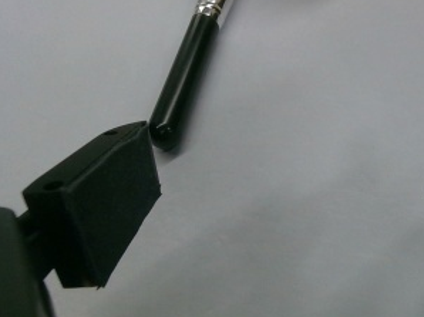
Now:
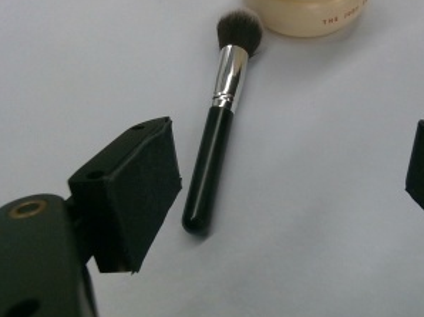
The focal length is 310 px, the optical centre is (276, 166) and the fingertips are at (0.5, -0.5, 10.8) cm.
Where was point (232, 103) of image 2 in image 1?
[219, 16]
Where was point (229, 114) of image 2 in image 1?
[214, 25]
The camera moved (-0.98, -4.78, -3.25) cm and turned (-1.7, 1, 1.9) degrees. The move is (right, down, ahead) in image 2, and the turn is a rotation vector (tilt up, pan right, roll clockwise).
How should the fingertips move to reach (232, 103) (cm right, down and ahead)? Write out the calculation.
In image 1: (219, 16)
Lens distortion: small
With the camera's turn undone = (219, 16) rotated by (1.7, -1, -1.9) degrees = (207, 6)
Disparity in y = 6 − 103 = -97 px
Pixels from centre = 6 − 166 = -160 px
Depth = (focal length × move down − pixels from centre × move ahead) ÷ disparity = (310 × (-4.78) − (-160) × (-3.25)) ÷ (-97) = (-1481.8 − 520) ÷ (-97) = -2001.8 ÷ (-97) = 20.6 cm
Right of the camera = (x − centre x) × depth ÷ focal length = (232 − 276) × 20.6 ÷ 310 = -2.9 cm
Down from the camera = (y − centre y) × depth ÷ focal length = (103 − 166) × 20.6 ÷ 310 = -4.2 cm
From the fingertips = (right, down, depth) − fingertips = (-2.9, -4.2, 20.6) − (0.5, -0.5, 10.8) = (-3.4, -3.7, 9.8) cm
Between the fingers? no
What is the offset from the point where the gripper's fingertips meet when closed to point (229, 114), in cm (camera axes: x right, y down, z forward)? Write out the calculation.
In image 1: (214, 25)
Lens distortion: small
With the camera's turn undone = (214, 25) rotated by (1.7, -1, -1.9) degrees = (203, 15)
Disparity in y = 15 − 114 = -99 px
Pixels from centre = 15 − 166 = -151 px
Depth = (focal length × move down − pixels from centre × move ahead) ÷ disparity = (310 × (-4.78) − (-151) × (-3.25)) ÷ (-99) = (-1481.8 − 490.75) ÷ (-99) = -1972.55 ÷ (-99) = 19.9 cm
Right of the camera = (x − centre x) × depth ÷ focal length = (229 − 276) × 19.9 ÷ 310 = -3.0 cm
Down from the camera = (y − centre y) × depth ÷ focal length = (114 − 166) × 19.9 ÷ 310 = -3.3 cm
From the fingertips = (right, down, depth) − fingertips = (-3.0, -3.3, 19.9) − (0.5, -0.5, 10.8) = (-3.5, -2.8, 9.1) cm
Between the fingers? no
